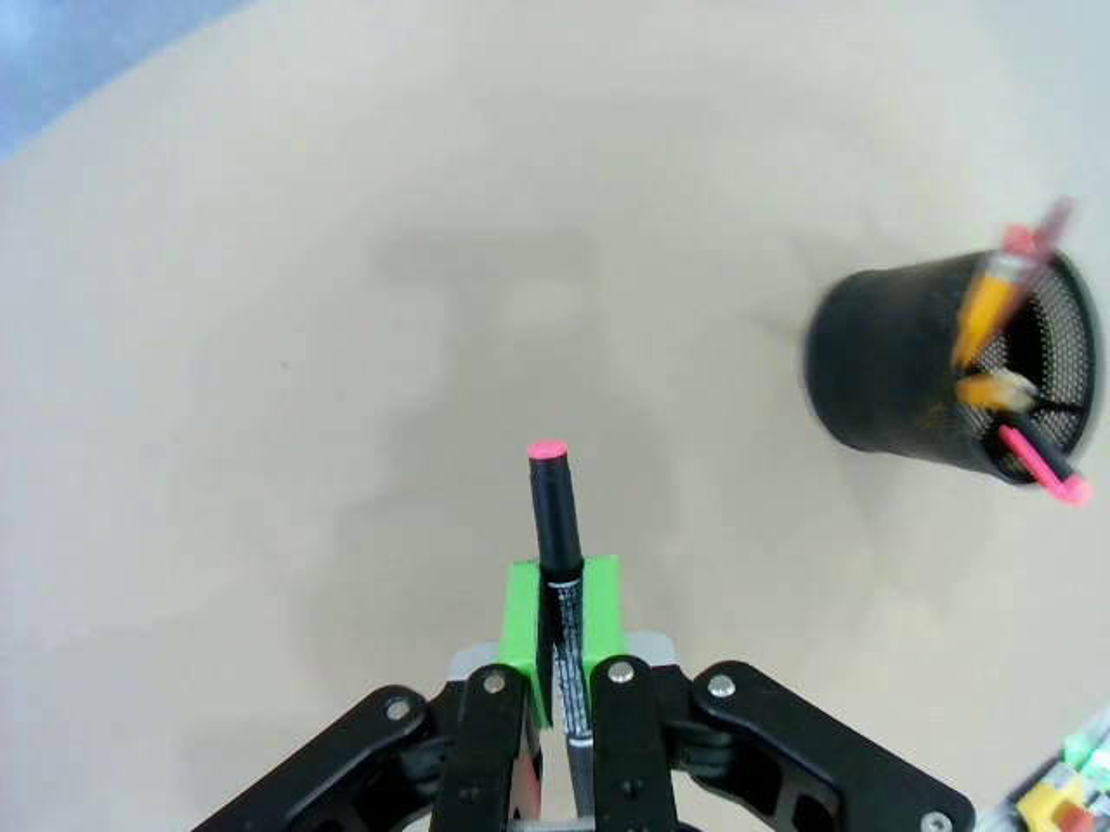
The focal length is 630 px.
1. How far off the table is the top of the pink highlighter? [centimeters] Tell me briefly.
It reaches 11.1 cm.
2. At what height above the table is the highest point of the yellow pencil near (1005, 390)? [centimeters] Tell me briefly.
Its top is 10.1 cm up.
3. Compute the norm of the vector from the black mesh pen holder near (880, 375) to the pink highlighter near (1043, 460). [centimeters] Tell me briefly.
Estimated: 6.7 cm.
